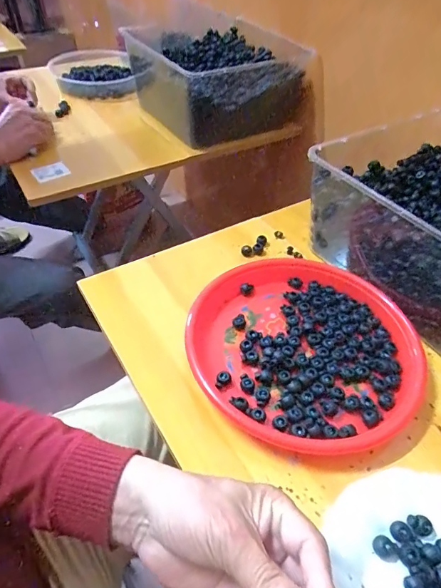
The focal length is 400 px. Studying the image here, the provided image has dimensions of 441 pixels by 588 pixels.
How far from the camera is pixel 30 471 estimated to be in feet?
0.927

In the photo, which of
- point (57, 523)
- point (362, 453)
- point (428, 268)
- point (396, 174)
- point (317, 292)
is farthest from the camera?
point (396, 174)

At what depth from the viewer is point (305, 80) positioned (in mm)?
832

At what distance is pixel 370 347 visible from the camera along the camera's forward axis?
452mm

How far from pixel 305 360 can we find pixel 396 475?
0.451 ft

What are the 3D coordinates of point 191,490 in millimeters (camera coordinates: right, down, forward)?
(-19, 128, 255)

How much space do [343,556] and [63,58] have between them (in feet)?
4.058

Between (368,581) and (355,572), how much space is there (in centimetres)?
1.1

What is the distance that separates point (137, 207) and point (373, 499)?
1.040m

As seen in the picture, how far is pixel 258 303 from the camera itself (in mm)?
507

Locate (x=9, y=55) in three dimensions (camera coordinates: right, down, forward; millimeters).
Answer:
(-631, -711, 1188)

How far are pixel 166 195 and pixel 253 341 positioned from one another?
4.006ft

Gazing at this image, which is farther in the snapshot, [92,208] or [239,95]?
[92,208]

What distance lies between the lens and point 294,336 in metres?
0.461

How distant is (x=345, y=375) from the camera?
42.8 cm

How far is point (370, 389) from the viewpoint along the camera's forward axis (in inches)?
16.44

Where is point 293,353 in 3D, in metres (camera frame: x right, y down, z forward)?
(0.081, 0.066, 0.441)

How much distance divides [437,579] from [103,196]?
112.9 centimetres

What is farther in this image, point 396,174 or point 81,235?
point 81,235

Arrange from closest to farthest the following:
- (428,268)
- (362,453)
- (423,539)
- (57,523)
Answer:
(57,523)
(423,539)
(362,453)
(428,268)

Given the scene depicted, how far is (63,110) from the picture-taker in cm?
87.0

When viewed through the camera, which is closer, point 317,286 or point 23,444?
point 23,444

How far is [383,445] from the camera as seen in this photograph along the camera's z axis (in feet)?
1.281
